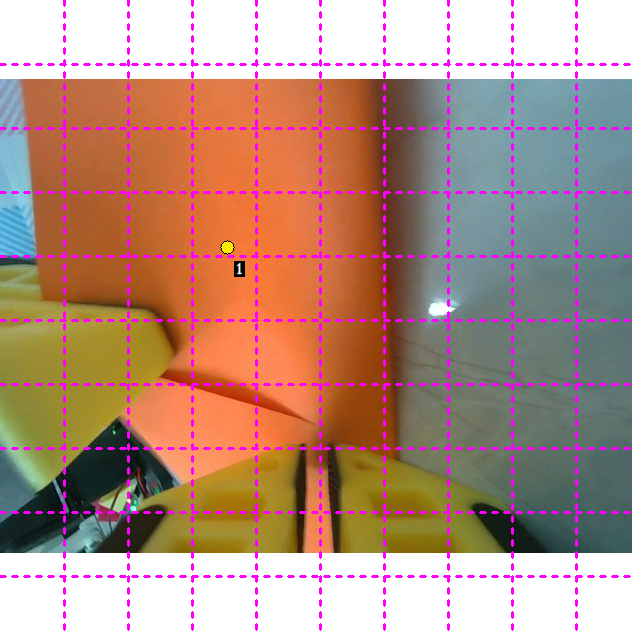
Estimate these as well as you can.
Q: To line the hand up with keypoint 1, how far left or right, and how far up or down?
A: Left 18 mm, up 51 mm
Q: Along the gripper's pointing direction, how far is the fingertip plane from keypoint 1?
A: 8 mm
